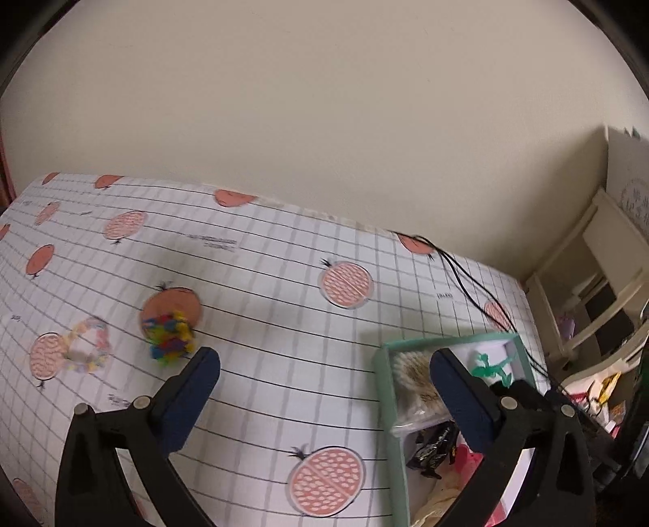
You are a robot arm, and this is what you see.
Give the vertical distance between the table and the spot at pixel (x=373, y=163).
8 centimetres
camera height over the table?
22 centimetres
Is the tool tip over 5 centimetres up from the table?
Yep
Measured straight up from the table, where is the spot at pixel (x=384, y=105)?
17 centimetres
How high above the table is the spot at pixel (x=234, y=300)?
0 centimetres
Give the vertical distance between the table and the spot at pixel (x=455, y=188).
9 centimetres
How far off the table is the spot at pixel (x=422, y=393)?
5 centimetres
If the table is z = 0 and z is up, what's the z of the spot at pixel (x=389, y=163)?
9 centimetres
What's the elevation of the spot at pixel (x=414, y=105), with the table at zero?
19 centimetres
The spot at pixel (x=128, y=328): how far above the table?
0 centimetres
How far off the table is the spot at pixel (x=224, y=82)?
16 centimetres
